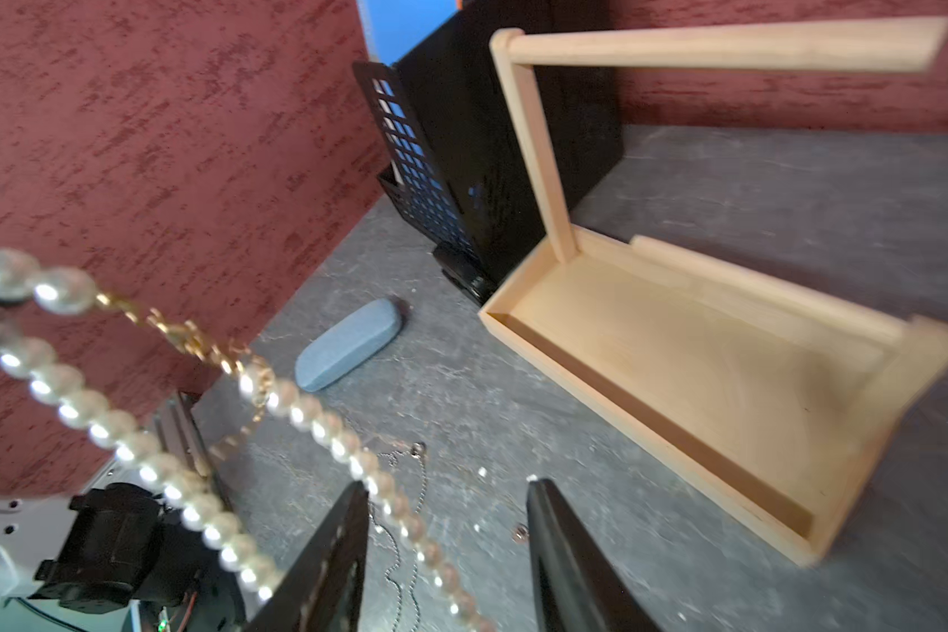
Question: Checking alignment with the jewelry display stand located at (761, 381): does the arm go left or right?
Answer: Right

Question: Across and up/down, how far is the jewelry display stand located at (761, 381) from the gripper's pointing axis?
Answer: 25.6 cm to the right / 11.3 cm down

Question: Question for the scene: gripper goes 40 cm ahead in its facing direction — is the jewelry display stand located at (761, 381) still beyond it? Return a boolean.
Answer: False

